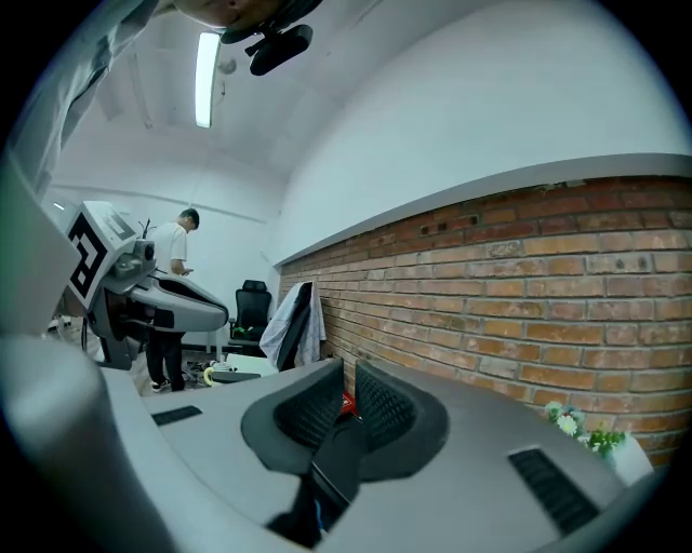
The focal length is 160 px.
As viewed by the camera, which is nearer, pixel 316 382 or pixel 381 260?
pixel 316 382

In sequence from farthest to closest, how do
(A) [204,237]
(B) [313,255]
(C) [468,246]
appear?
(A) [204,237]
(B) [313,255]
(C) [468,246]

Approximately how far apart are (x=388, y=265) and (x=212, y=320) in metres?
0.730

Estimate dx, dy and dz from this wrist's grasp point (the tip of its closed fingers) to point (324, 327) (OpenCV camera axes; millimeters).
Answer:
(-163, 316, 1083)

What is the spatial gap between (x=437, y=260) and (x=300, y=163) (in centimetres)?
276.7

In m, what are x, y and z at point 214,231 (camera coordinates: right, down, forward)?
(-2.145, -0.758, 2.165)

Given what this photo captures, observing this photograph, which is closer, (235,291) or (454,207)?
(454,207)

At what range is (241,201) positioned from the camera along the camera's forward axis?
240.8 cm

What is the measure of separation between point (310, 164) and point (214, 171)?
1.961 m

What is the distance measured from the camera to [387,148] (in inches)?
26.31

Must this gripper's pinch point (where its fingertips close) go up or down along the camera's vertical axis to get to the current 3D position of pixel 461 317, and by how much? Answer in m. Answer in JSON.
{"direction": "down", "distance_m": 0.076}

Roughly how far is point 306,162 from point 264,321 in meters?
2.454

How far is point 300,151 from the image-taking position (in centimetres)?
221.6

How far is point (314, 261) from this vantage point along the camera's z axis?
1.533 m

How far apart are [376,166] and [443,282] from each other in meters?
0.631

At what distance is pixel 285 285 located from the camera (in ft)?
7.447

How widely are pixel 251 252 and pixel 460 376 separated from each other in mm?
2988

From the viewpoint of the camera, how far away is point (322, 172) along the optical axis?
1.327 metres

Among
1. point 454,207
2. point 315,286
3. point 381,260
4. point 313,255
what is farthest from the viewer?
point 313,255

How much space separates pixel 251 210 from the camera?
251.4 cm

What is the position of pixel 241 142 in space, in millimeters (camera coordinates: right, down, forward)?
(-1743, -2251, 1942)

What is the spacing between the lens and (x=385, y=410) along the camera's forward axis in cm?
7.3

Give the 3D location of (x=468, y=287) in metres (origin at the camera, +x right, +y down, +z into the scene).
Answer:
(0.403, 0.031, 0.473)

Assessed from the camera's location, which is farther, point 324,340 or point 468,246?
point 324,340

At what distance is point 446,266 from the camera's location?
0.551 m

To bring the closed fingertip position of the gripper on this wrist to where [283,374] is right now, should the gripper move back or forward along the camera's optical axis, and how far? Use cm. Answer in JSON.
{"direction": "back", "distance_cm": 2.9}

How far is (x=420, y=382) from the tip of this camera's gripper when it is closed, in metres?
0.056
